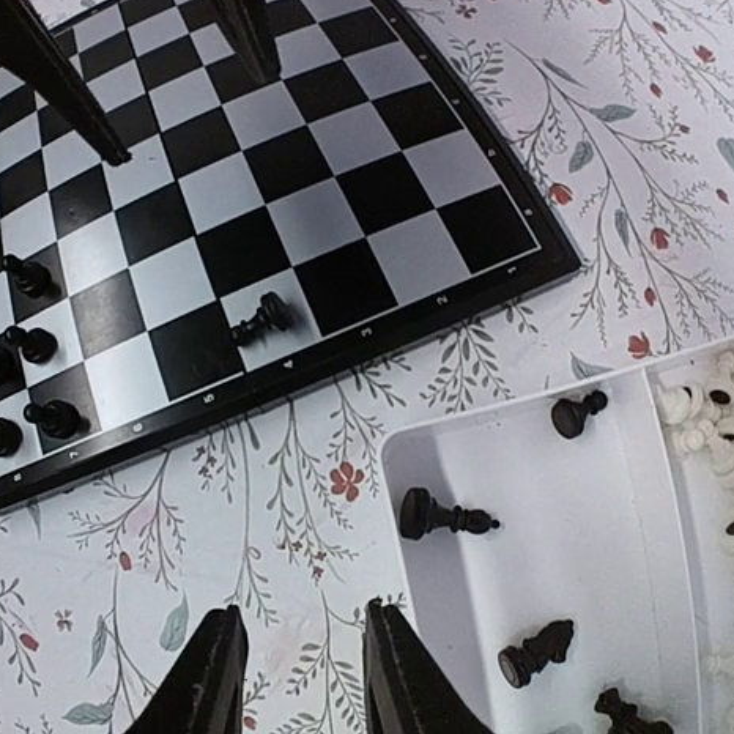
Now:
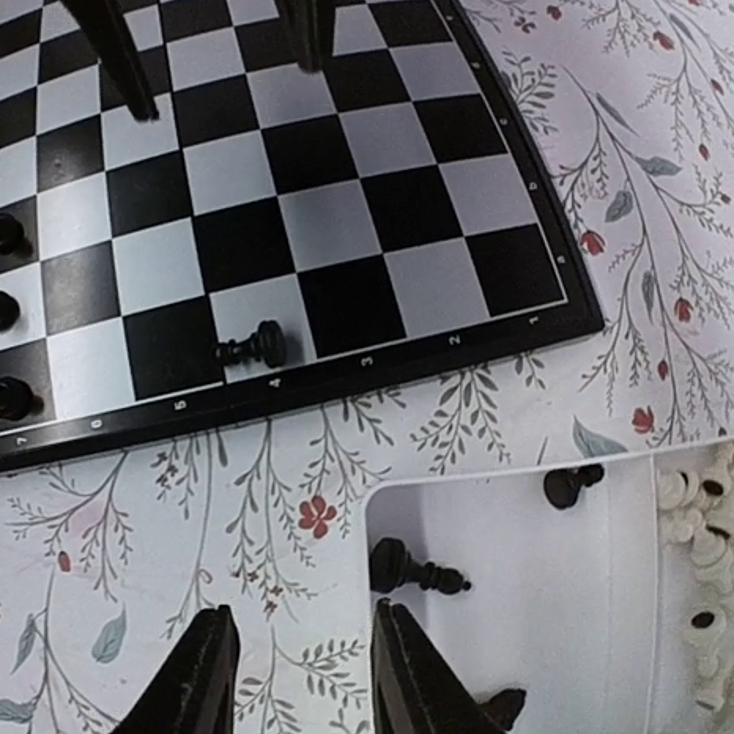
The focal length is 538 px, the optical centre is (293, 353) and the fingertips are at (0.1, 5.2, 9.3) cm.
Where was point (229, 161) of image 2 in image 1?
[219, 183]
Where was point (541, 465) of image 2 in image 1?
[538, 393]
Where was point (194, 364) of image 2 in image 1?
[216, 360]
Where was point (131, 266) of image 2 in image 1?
[149, 288]
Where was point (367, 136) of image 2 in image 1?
[336, 138]
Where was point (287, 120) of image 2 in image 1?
[264, 138]
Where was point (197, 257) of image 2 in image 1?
[205, 269]
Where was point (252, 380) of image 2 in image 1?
[268, 365]
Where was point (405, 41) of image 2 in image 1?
[356, 49]
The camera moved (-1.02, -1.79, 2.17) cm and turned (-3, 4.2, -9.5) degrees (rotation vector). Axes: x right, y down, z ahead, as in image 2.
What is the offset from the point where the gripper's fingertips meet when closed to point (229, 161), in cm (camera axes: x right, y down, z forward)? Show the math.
Same point in image 1: (219, 183)
Lens distortion: small
Corrected for the turn = (219, 183) rotated by (3, -4.2, 9.5) degrees = (209, 136)
Disparity in y = 136 - 161 = -25 px
Pixels from centre = 136 - 353 = -217 px
Depth = (focal length * move down - pixels from centre * move ahead) / disparity = (538 * (-1.79) - (-217) * 2.17) / (-25) = (-963.02 - (-470.89)) / (-25) = -492.13 / (-25) = 19.7 cm
Right of the camera ≈ -2.5 cm
Down from the camera ≈ -7.4 cm
Offset = (right, down, depth) - fingertips = (-2.5, -7.4, 19.7) - (0.1, 5.2, 9.3) = (-2.6, -12.6, 10.4) cm
Is that point where the fingertips would close? no
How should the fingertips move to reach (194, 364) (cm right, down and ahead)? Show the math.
Same point in image 1: (216, 360)
Lens distortion: small
Corrected for the turn = (216, 360) rotated by (3, -4.2, 9.5) degrees = (178, 316)
Disparity in y = 316 - 364 = -48 px
Pixels from centre = 316 - 353 = -37 px
Depth = (focal length * move down - pixels from centre * move ahead) / disparity = (538 * (-1.79) - (-37) * 2.17) / (-48) = (-963.02 - (-80.29)) / (-48) = -882.73 / (-48) = 18.4 cm
Right of the camera = (x - centre x) * depth / focal length = (194 - 293) * 18.4 / 538 = -3.4 cm
Down from the camera = (y - centre y) * depth / focal length = (364 - 353) * 18.4 / 538 = 0.4 cm
Offset = (right, down, depth) - fingertips = (-3.4, 0.4, 18.4) - (0.1, 5.2, 9.3) = (-3.5, -4.8, 9.1) cm
Is that point where the fingertips would close? no
